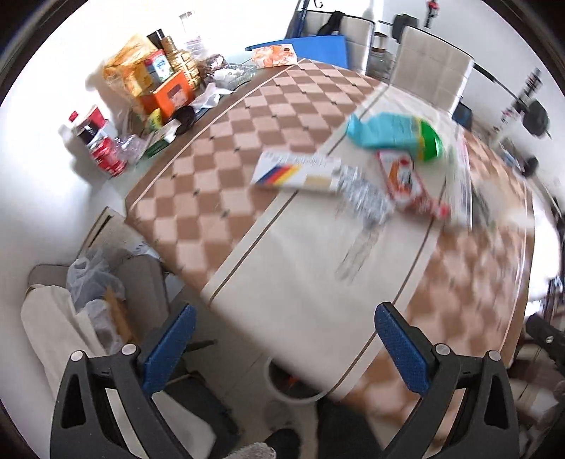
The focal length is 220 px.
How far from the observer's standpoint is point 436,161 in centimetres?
33.8

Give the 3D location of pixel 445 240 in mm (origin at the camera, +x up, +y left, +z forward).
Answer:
(-3, -268, 288)

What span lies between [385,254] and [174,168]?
42.3cm

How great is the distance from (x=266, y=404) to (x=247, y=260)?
0.873 m

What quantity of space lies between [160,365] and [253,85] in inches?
24.30

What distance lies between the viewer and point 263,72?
19.58 inches

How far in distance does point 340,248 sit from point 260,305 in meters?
0.139

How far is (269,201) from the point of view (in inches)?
13.45

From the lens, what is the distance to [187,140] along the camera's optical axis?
419mm

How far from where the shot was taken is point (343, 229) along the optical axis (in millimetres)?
313

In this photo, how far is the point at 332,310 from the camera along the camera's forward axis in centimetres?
27.6

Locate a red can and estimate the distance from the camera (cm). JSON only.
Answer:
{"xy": [108, 155], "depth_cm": 35.7}

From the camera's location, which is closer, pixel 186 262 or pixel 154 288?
pixel 186 262

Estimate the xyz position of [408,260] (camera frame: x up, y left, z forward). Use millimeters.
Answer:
(-32, -186, 286)

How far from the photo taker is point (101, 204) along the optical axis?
0.568m

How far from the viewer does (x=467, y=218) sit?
25.7 centimetres

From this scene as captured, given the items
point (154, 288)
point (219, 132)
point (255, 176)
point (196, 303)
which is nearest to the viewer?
point (255, 176)

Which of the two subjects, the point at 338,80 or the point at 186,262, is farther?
the point at 338,80

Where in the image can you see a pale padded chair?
[431,67]
